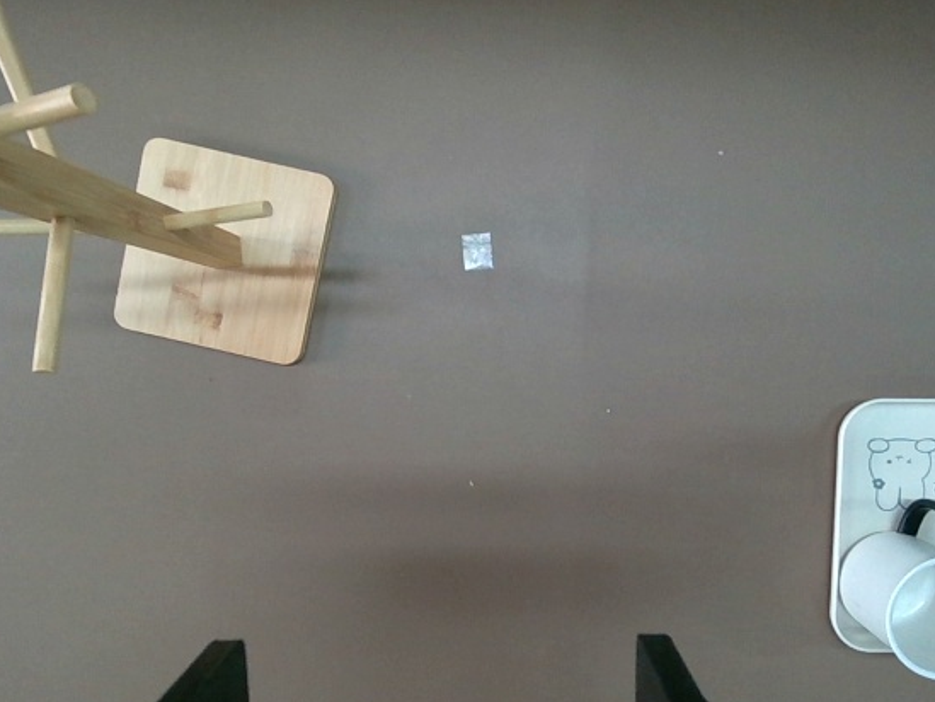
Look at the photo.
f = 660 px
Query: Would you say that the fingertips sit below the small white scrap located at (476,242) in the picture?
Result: yes
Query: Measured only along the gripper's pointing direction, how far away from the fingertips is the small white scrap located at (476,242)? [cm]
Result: approx. 40.0 cm
